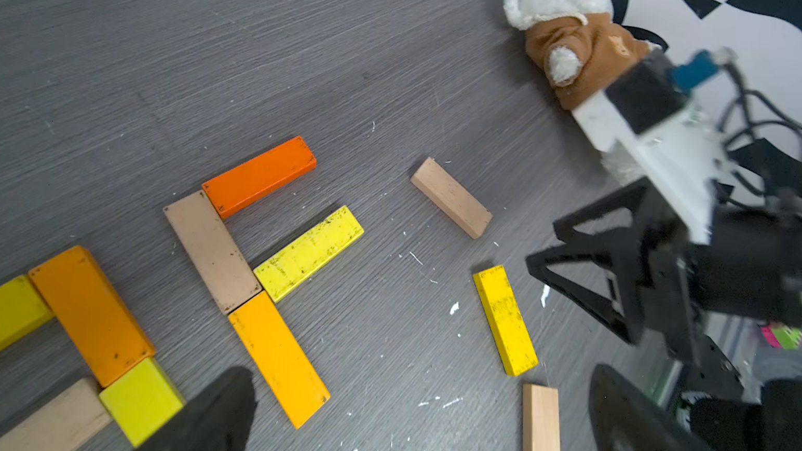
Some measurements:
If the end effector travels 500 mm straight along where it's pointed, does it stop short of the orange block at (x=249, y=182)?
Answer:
No
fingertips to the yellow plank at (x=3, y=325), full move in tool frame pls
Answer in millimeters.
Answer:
Left 248 mm / down 75 mm / forward 92 mm
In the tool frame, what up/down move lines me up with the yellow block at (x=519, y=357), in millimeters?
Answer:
Down 187 mm
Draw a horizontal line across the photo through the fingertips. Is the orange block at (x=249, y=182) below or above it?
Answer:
Above
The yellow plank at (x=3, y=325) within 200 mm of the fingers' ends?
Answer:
No
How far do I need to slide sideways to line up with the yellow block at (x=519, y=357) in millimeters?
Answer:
Right 99 mm
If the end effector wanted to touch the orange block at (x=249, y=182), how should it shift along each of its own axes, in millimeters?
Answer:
Left 138 mm / down 38 mm / forward 203 mm
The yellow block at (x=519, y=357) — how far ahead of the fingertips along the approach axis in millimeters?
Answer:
160 mm
